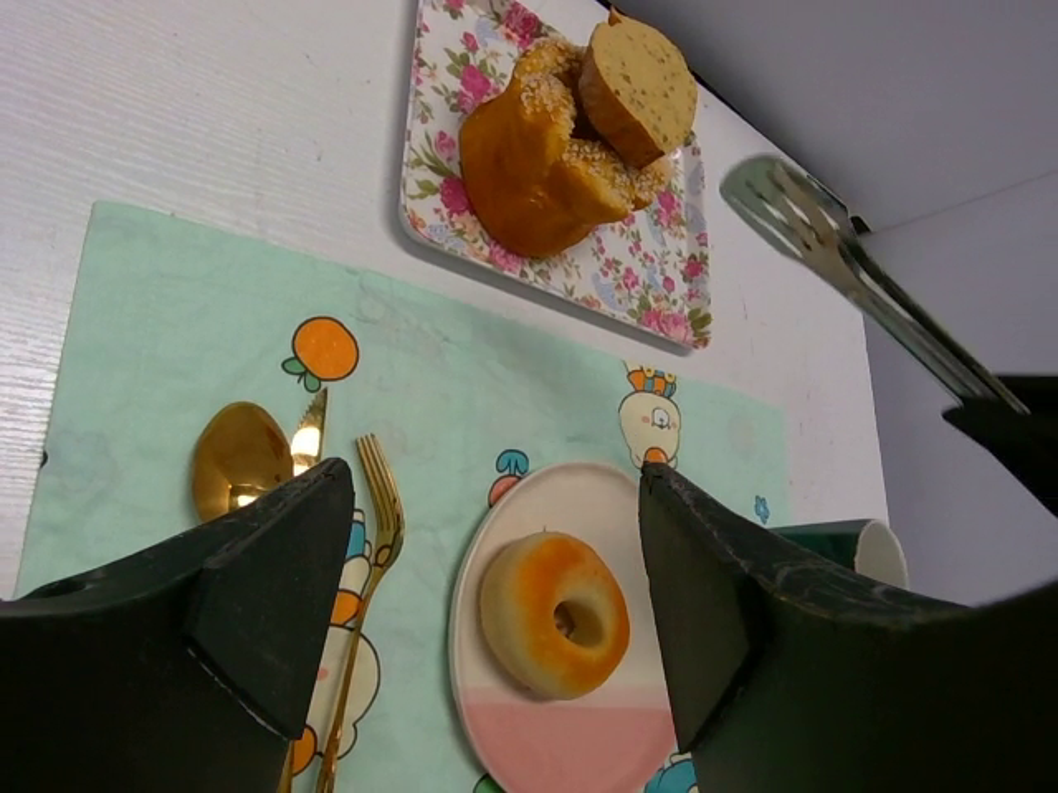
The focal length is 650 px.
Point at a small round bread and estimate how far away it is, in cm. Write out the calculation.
Pixel: (552, 610)
Edges: (508, 547), (599, 685)
Span in pixels = √((599 − 508)² + (685 − 547)²) = 165 px
Actual span ≈ 9.0 cm
Depth = focal length × actual span / span in pixels = 650 × 9.0 / 165 = 35.5 cm
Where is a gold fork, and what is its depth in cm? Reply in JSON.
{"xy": [376, 470], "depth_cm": 32.6}
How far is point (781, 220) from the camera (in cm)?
28.7
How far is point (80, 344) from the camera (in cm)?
26.4
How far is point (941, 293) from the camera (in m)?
0.80
